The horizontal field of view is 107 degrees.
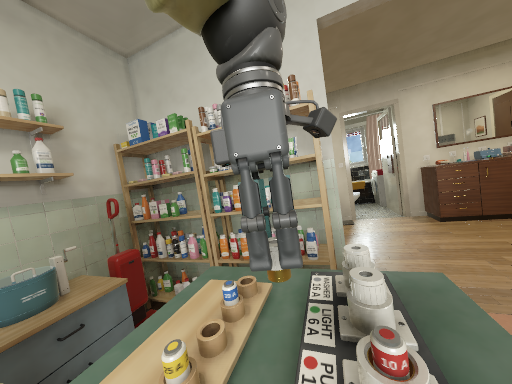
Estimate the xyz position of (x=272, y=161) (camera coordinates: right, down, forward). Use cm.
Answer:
(1.5, -2.7, 16.7)

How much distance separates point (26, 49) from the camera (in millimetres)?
1293

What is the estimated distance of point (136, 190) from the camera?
1.899 metres

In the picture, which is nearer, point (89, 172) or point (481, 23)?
point (89, 172)

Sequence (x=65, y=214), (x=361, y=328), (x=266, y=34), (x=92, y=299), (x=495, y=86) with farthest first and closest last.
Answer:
(x=495, y=86) > (x=65, y=214) > (x=92, y=299) > (x=361, y=328) > (x=266, y=34)

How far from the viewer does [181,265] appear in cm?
201.1

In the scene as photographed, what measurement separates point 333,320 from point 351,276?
69mm

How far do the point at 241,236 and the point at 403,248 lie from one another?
2.066 meters

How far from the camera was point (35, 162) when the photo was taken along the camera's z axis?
1.167 metres

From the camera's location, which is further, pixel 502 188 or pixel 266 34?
pixel 502 188

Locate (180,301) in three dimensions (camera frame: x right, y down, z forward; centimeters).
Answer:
(-14.3, 20.8, 35.9)

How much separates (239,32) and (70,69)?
7.082 feet

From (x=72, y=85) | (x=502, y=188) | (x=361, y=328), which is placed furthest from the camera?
(x=502, y=188)

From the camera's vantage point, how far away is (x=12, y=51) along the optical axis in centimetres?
123.2

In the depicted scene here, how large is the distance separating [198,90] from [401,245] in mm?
2856

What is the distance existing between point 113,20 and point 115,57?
400mm

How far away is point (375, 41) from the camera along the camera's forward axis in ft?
7.633

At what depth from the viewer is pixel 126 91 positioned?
1.929 metres

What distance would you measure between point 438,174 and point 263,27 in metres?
3.750

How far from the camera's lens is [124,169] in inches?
69.02

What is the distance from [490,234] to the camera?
225.0 cm

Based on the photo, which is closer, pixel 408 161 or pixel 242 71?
pixel 242 71

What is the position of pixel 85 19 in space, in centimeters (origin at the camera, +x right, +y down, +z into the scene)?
(-134.9, -136.5, 149.8)
